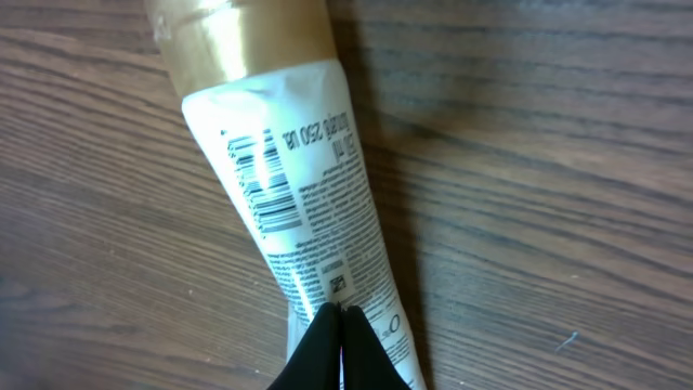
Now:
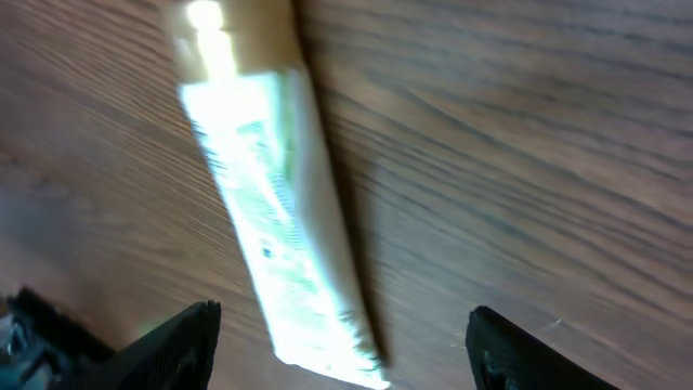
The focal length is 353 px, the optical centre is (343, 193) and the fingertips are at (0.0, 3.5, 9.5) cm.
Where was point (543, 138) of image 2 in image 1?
[517, 130]
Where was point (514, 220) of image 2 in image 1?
[503, 228]
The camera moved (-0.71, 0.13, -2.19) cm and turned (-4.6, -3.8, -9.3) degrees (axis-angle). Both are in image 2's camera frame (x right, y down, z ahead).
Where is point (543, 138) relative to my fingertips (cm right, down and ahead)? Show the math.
Same point in image 1: (517, 130)
Lens distortion: small
Corrected for the turn = (517, 130) rotated by (4.6, 3.8, 9.3) degrees = (561, 130)
Shift in x = 561 − 543 = 18 px
Pixels from centre = 561 − 343 = 218 px
Depth = (focal length × move right − pixels from centre × move ahead) / shift = (353 × (-0.71) − 218 × (-2.19)) / 18 = (-250.63 − (-477.42)) / 18 = 226.79 / 18 = 12.6 cm
Right of the camera = (x − centre x) × depth / focal length = (543 − 343) × 12.6 / 353 = 7.1 cm
Down from the camera = (y − centre y) × depth / focal length = (138 − 193) × 12.6 / 353 = -2.0 cm
From the fingertips = (right, down, depth) − fingertips = (7.1, -2.0, 12.6) − (0.0, 3.5, 9.5) = (7.1, -5.5, 3.1) cm
Between the fingers? no
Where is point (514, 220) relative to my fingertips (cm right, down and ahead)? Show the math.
Same point in image 1: (503, 228)
Lens distortion: small, but the shift is too small to rely on once the turn is undone
Depth ≈ 14.6 cm
Right of the camera = (x − centre x) × depth / focal length = (514 − 343) × 14.6 / 353 = 7.1 cm
Down from the camera = (y − centre y) × depth / focal length = (220 − 193) × 14.6 / 353 = 1.1 cm
From the fingertips = (right, down, depth) − fingertips = (7.1, 1.1, 14.6) − (0.0, 3.5, 9.5) = (7.1, -2.4, 5.1) cm
Between the fingers? no
